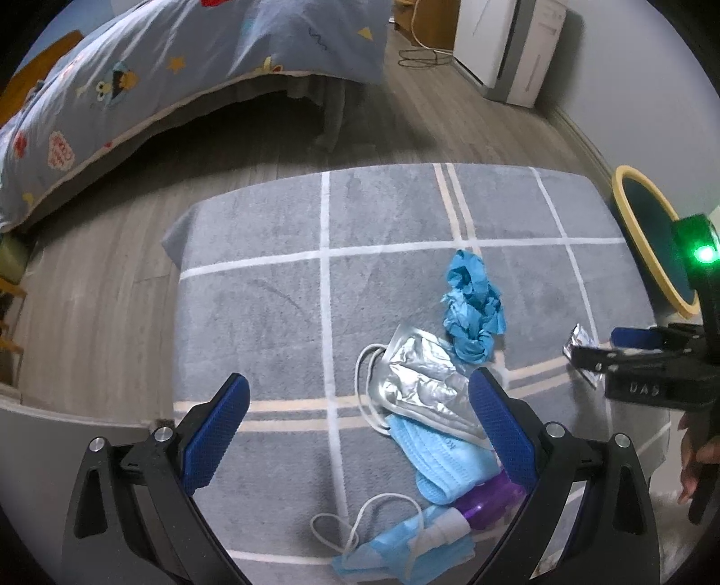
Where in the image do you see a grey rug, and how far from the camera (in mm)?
(269, 315), 206 mm

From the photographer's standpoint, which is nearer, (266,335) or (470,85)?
(266,335)

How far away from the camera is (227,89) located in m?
0.44

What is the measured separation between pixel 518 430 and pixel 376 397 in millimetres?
106

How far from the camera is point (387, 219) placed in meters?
0.24

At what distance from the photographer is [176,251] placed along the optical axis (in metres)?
0.27

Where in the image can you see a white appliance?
(508, 45)

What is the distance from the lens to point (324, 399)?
0.18 meters

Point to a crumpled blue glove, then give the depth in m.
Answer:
(473,310), 0.176 m

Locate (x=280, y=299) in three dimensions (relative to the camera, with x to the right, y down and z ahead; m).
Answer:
(-0.063, 0.002, 0.211)

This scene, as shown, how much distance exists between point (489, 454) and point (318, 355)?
0.14 metres

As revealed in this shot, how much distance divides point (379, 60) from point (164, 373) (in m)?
0.76

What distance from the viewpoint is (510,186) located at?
0.26 metres

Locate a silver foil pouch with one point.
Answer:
(423, 383)

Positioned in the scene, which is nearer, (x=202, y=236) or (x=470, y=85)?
(x=202, y=236)

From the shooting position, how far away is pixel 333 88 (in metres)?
0.49

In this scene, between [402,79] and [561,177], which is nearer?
[561,177]

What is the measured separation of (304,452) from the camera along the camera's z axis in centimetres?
16.8

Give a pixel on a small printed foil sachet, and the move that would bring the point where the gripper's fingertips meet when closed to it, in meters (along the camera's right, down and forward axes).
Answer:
(578,338), offset (0.183, 0.000, 0.048)

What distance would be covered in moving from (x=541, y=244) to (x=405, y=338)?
0.560ft

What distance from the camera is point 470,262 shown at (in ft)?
0.60

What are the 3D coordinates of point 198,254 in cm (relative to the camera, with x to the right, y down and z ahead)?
(-15.2, -4.0, 22.7)

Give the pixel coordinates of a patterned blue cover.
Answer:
[134, 90]
